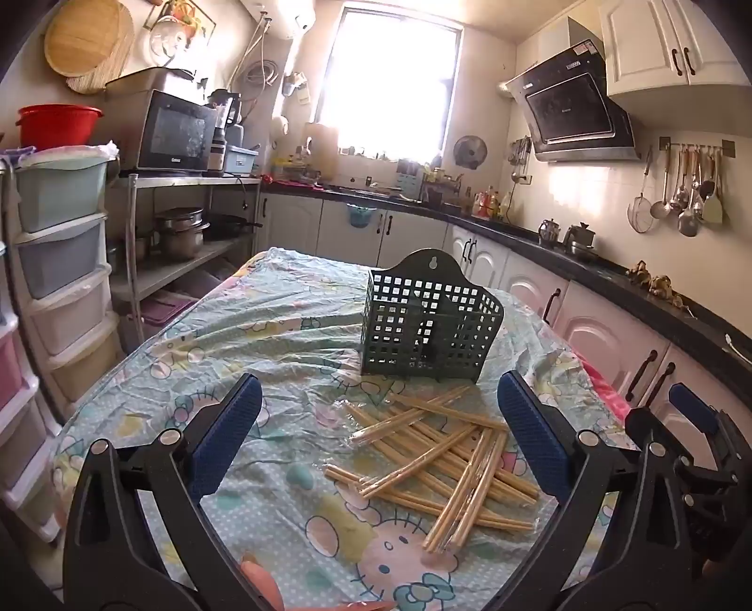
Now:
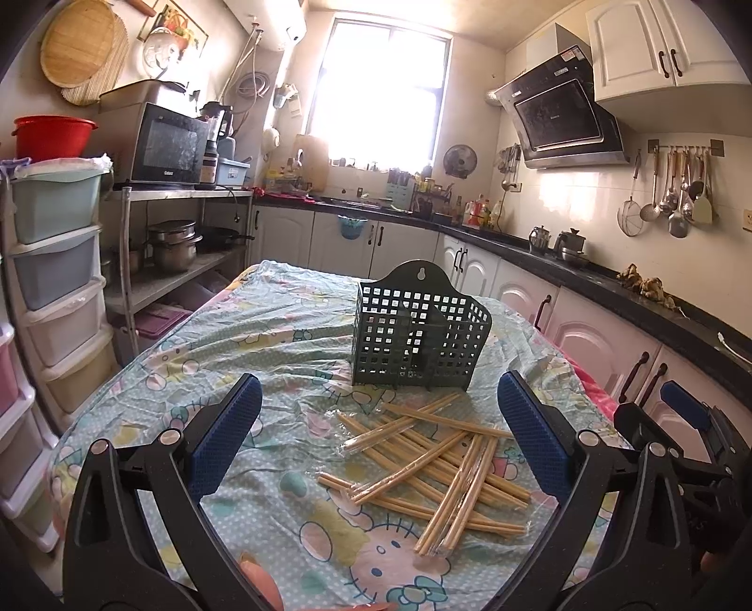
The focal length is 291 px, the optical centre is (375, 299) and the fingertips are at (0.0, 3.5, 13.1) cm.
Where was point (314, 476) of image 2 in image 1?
[321, 468]
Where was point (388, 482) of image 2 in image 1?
[397, 476]
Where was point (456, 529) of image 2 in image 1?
[464, 526]
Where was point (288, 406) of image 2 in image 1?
[296, 395]
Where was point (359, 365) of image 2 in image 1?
[368, 354]
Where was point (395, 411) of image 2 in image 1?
[405, 402]
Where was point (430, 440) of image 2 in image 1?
[440, 433]
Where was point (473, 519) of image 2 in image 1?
[482, 515]
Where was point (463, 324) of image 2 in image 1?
[474, 315]
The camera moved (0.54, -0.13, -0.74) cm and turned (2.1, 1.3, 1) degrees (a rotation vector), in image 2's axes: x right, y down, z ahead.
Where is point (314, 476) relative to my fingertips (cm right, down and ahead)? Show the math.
Same point in image 1: (321, 468)
Lens distortion: too large to triangulate
Depth ~ 22.0 cm
Right of the camera ~ -5.5 cm
Down from the camera ~ 15.7 cm
From the fingertips = (right, down, depth) - fingertips = (-5.5, 15.7, 22.0) - (0.0, 3.5, 13.1) = (-5.5, 12.2, 8.9) cm
If I closed now, would that point be between the fingertips? no
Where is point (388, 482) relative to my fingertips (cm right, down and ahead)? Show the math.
Same point in image 1: (397, 476)
Lens distortion: too large to triangulate
Depth ~ 21.7 cm
Right of the camera ~ 1.2 cm
Down from the camera ~ 15.9 cm
From the fingertips = (right, down, depth) - fingertips = (1.2, 15.9, 21.7) - (0.0, 3.5, 13.1) = (1.2, 12.4, 8.6) cm
If I closed now, would that point be between the fingertips? no
